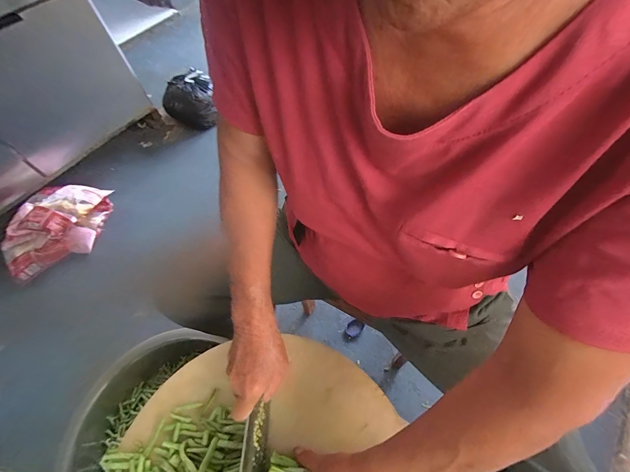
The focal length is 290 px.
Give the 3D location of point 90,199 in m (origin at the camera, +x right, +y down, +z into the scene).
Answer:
(-0.858, -0.141, 1.105)

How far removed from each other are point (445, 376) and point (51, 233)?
52.17 inches

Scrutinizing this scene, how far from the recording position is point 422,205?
0.207 metres

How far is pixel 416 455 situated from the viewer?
0.886 ft

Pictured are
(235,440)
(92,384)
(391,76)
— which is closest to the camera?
(391,76)

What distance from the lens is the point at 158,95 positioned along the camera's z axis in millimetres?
1490

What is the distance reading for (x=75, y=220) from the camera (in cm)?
107.0

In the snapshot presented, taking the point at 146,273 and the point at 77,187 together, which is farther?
the point at 146,273

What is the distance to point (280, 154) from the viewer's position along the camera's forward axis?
0.899ft

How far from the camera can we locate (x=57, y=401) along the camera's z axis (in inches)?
44.98

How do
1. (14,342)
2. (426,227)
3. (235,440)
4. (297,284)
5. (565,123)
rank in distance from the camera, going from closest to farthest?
(565,123) < (426,227) < (235,440) < (297,284) < (14,342)

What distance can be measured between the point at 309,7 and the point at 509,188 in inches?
6.28

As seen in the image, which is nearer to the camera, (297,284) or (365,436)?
(365,436)

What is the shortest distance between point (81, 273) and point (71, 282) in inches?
1.76

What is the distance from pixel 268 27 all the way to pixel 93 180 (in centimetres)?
126.4

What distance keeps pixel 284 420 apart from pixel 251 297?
0.677 ft

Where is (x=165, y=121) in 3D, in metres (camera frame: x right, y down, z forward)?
(-0.740, -0.567, 1.428)

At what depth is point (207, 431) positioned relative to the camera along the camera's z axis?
40.7 centimetres

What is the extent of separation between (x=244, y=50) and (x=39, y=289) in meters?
1.320

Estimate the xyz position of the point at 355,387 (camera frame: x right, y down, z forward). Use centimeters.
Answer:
(6.0, 22.7, 43.2)

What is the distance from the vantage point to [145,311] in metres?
1.435

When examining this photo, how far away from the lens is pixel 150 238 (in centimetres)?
138.8

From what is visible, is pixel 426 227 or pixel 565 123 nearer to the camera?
pixel 565 123
